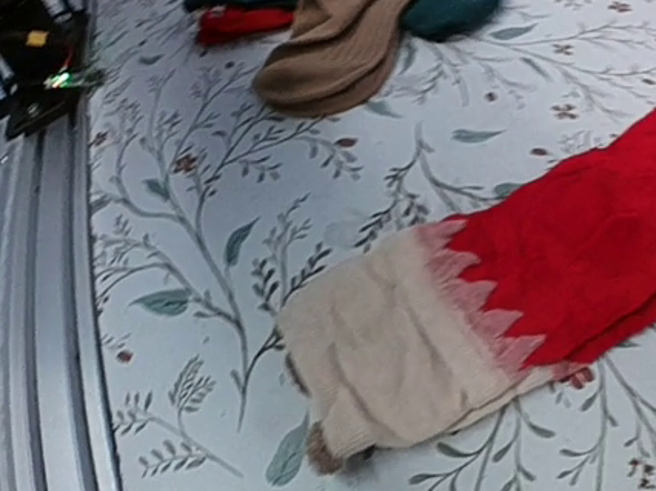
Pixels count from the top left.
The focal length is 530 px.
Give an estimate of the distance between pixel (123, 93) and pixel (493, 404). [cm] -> They're about 34.1 centimetres apart.
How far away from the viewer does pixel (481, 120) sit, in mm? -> Its depth is about 264 millimetres.
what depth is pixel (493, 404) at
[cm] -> That's 17.0 centimetres.
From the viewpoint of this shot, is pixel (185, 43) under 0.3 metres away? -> No.
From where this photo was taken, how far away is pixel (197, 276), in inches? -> Depth: 9.7 inches.
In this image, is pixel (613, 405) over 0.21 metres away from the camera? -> No.
